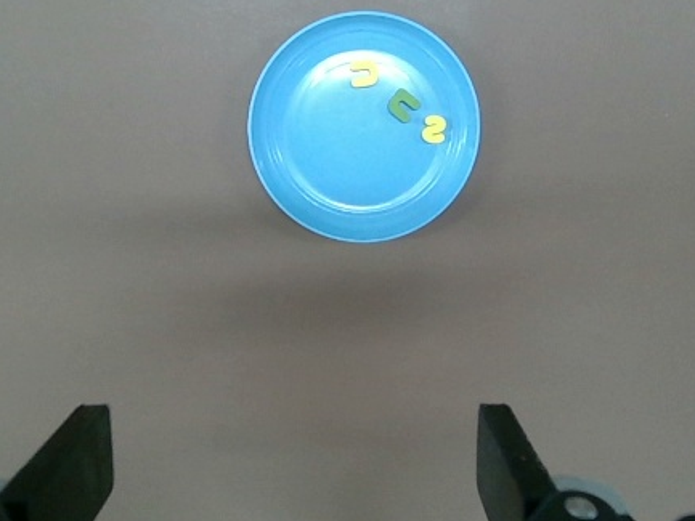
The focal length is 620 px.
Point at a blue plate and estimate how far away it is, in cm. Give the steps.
Location: (331, 161)
Endpoints: (247, 127), (480, 127)
Size in pixels = 480 − 247 = 233 px
True size ≈ 19.9 cm
Depth = focal length × true size ÷ size in pixels = 620 × 19.9 ÷ 233 = 53.0 cm
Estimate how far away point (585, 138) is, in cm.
55.7
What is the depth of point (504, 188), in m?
0.563
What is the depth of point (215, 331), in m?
0.581
